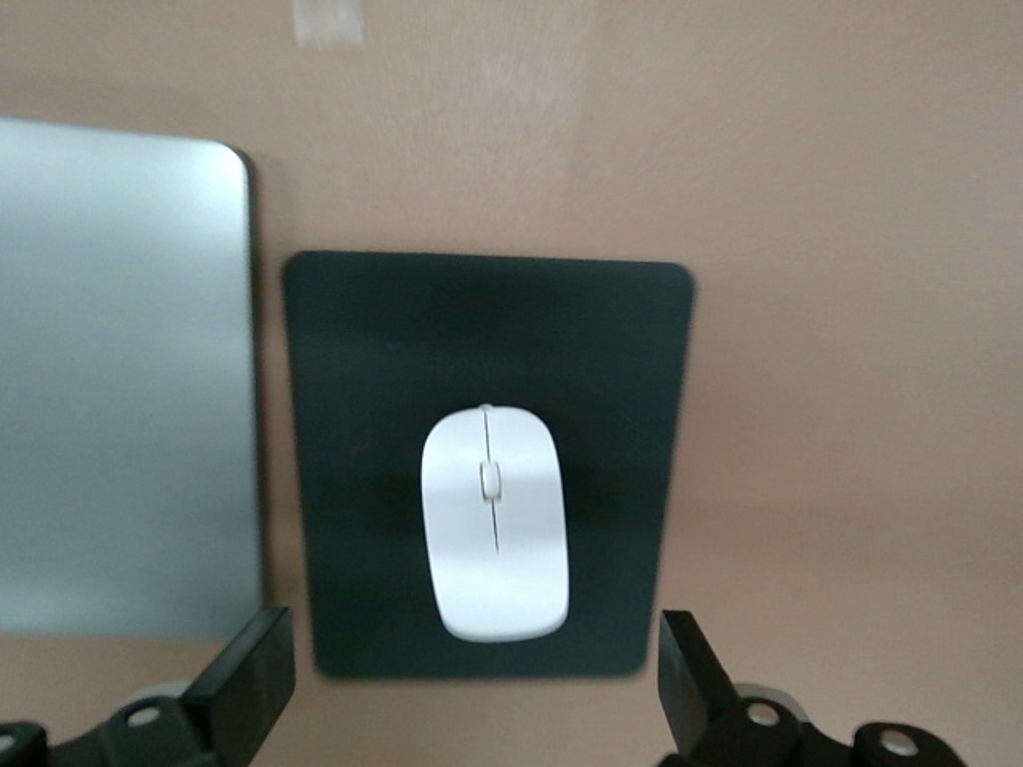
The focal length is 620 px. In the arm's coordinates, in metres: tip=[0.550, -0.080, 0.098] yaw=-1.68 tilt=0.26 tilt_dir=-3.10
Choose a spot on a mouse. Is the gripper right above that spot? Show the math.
Mouse: pixel (493, 521)
Where the gripper would land: (480, 476)
Gap right in the image ≈ 0.005 m
Gap up in the image ≈ -0.018 m
Image right, in the arm's axes = (cos(yaw), sin(yaw)) = (cos(-1.68), sin(-1.68)) = (-0.109, -0.994)
Image up, in the arm's axes = (-sin(yaw), cos(yaw)) = (0.994, -0.109)
Move = gap right × image right + gap up × image up = 0.005 × (-0.109, -0.994) + (-0.018) × (0.994, -0.109) = (-0.018, -0.003) m
Goal = tip + move = (0.550, -0.080) + (-0.018, -0.003) = (0.532, -0.083) m
Length of the move = √((-0.018)² + (-0.003)²) = 0.018 m
Lined up (within 0.02 m)? 0.018 < 0.02, so yes
